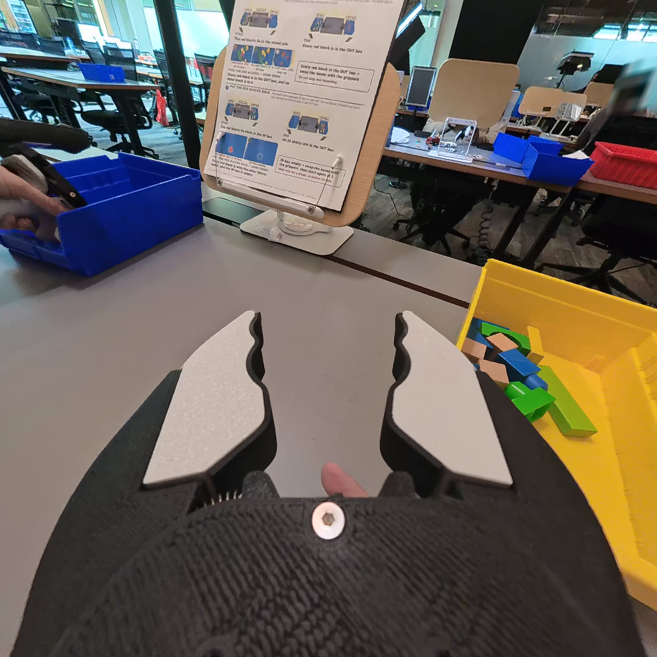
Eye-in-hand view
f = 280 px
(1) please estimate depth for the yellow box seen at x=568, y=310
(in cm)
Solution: 36.3 centimeters
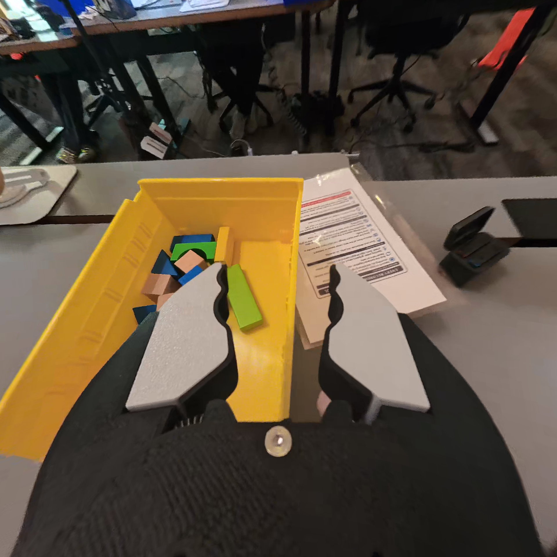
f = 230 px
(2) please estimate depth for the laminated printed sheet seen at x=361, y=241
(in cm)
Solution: 34.5 centimeters
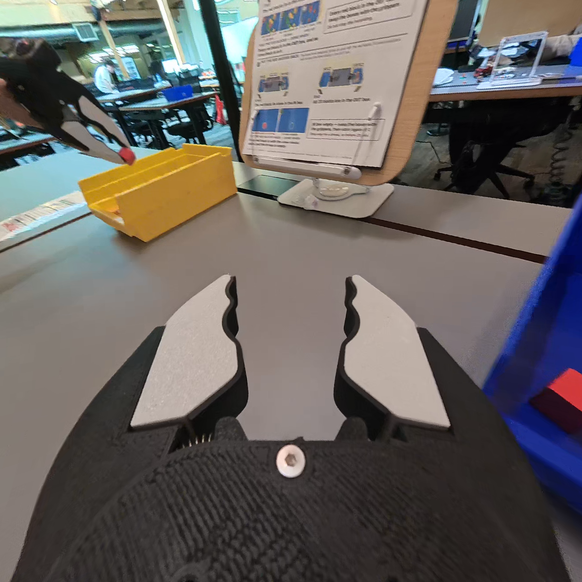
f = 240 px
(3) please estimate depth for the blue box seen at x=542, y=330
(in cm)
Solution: 25.4 centimeters
